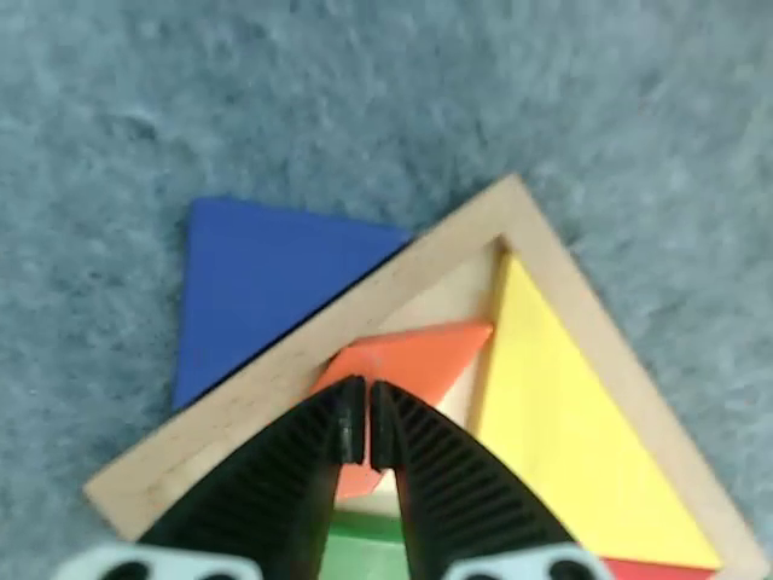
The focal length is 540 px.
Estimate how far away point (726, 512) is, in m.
0.132
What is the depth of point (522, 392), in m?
0.123
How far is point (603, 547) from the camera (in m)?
0.131
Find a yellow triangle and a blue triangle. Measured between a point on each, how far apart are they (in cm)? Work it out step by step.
Yellow triangle: pixel (548, 419), depth ≈ 12.5 cm
Blue triangle: pixel (263, 266), depth ≈ 11.6 cm
Offset in the image plane ≈ 7.2 cm
Depth offset = 12.5 - 11.6 = 0.9 cm
Total distance = √(offset in the image plane² + depth offset²) = √(7.2² + 0.9²) = 7.3 cm
